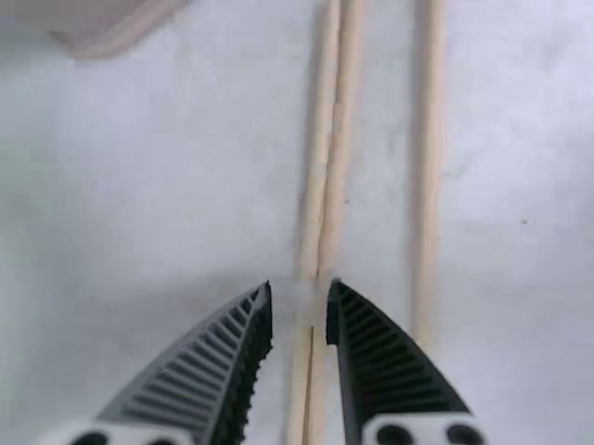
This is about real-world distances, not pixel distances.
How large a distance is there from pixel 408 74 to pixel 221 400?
12.1cm

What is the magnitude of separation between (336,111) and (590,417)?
146 millimetres

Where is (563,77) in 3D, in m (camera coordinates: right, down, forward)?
(0.090, -0.050, 0.142)

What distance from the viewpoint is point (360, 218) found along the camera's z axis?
15.6 centimetres

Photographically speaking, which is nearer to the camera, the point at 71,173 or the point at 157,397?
the point at 157,397

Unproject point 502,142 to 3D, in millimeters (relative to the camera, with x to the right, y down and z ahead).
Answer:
(71, -29, 147)

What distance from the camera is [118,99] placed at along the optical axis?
6.23 inches

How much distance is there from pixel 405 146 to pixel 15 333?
0.18 metres

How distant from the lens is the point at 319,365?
0.526ft

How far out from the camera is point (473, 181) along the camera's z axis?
0.15m

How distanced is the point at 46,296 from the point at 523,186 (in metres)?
0.19

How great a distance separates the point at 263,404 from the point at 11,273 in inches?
4.63

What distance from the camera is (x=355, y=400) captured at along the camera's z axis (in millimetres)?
88

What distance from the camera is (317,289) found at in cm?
16.0

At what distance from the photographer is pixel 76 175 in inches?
6.51

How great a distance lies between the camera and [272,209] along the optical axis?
0.16 metres

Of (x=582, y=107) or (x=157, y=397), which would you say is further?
(x=582, y=107)

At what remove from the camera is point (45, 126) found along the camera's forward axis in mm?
162

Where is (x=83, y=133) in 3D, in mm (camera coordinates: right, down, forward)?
(-82, -35, 162)

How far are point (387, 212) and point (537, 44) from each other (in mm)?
76

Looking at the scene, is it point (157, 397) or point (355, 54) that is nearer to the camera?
point (157, 397)
